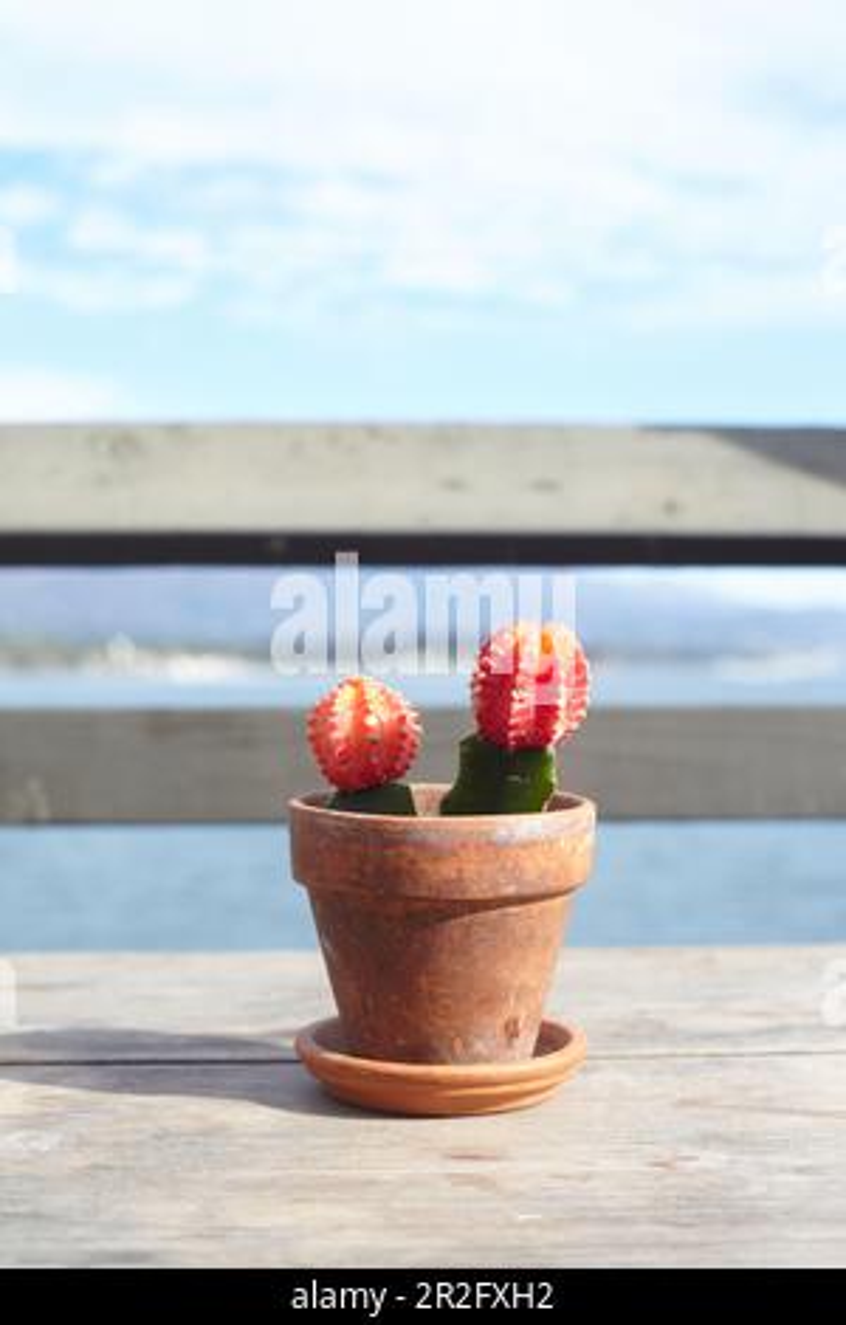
Query: how wide would u say the grafted moon cactus at (520, 720) is
a. 3.4 centimetres
b. 1.4 centimetres
c. 2.2 centimetres
Result: a
Query: What's the overall length of the grafted moon cactus at (520, 720)?
a. 29.2 centimetres
b. 6.8 centimetres
c. 14.0 centimetres
Result: b
Query: Not the length, the width: how wide is the terracotta flower pot?
a. 9.4 centimetres
b. 15.9 centimetres
Result: a
Query: What's the depth to the grafted moon cactus at (520, 720)?
a. 88.9 centimetres
b. 51.2 centimetres
Result: a
Query: Work out how long the terracotta saucer at (441, 1078) is.
a. 3.8 centimetres
b. 5.9 centimetres
c. 9.1 centimetres
Result: c
